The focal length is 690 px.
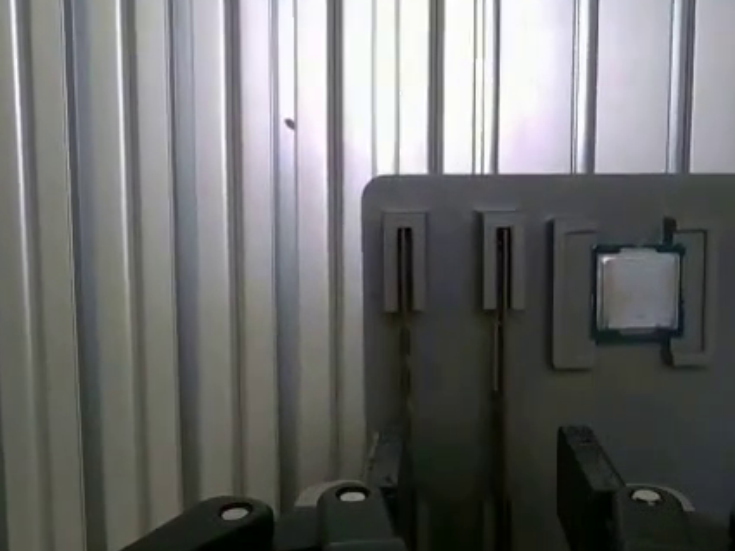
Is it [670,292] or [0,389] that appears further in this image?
[0,389]

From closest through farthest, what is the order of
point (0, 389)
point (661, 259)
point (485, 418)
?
point (661, 259) < point (485, 418) < point (0, 389)

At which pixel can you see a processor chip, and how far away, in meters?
(639, 292), 0.251 meters

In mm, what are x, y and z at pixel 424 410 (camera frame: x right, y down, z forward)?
(23, 53, 271)

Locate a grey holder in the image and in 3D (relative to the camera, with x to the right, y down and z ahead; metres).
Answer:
(450, 208), at (0.032, -0.026, 0.261)

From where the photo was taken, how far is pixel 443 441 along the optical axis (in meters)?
0.27

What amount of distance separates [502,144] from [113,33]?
6.18 inches

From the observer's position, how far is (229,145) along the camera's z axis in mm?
274

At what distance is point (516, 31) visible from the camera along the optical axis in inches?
10.29

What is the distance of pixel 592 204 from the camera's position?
0.26 metres

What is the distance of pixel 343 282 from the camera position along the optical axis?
277 millimetres

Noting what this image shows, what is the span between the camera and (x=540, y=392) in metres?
0.27

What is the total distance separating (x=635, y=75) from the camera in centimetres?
26.0

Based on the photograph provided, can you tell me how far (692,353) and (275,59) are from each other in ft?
0.65

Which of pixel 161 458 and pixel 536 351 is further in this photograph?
pixel 161 458

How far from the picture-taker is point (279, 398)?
284 millimetres

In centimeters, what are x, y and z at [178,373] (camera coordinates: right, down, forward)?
(-7.6, 4.0, 28.6)

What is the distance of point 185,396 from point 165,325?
0.03 m

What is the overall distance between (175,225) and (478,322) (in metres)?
0.13
